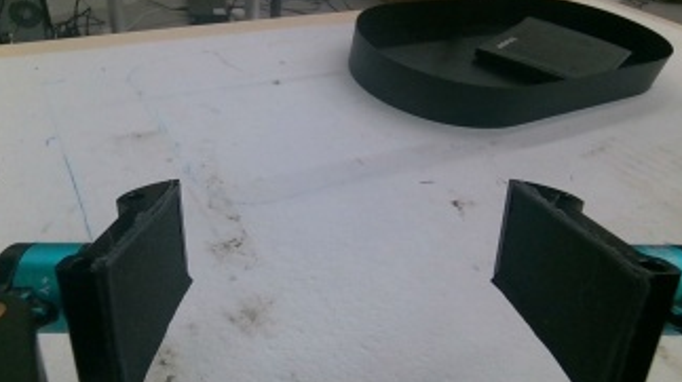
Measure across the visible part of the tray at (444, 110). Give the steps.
Actual span ≈ 24.9 cm
Edge pixels: (349, 61), (666, 61)
Span in pixels = 666 − 349 = 317 px
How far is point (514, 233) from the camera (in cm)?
9.9
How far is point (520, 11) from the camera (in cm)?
46.1
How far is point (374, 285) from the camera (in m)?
0.190
